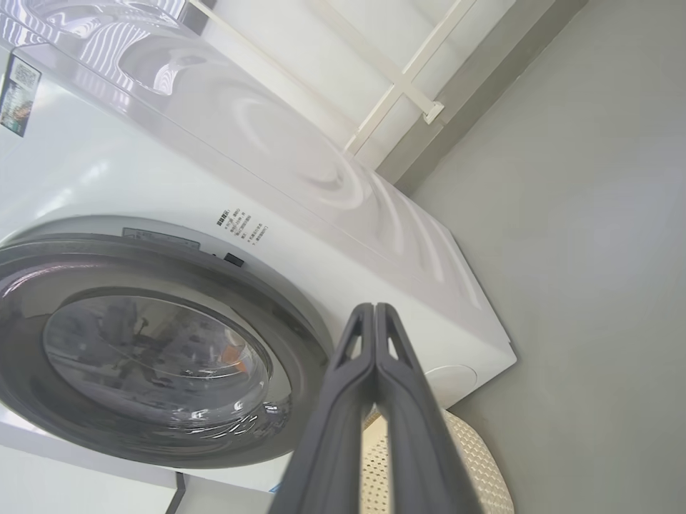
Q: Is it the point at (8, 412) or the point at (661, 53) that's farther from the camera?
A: Probably the point at (661, 53).
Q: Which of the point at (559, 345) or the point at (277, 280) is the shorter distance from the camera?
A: Pretty sure it's the point at (277, 280).
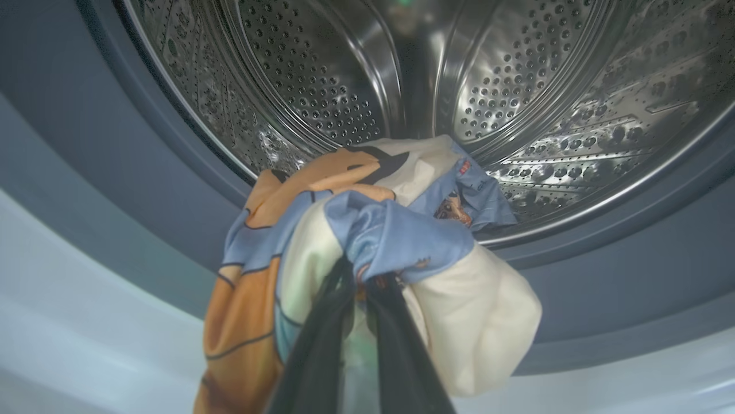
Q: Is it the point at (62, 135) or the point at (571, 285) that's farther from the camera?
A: Probably the point at (571, 285).
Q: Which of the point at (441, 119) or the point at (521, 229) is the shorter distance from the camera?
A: Pretty sure it's the point at (521, 229).
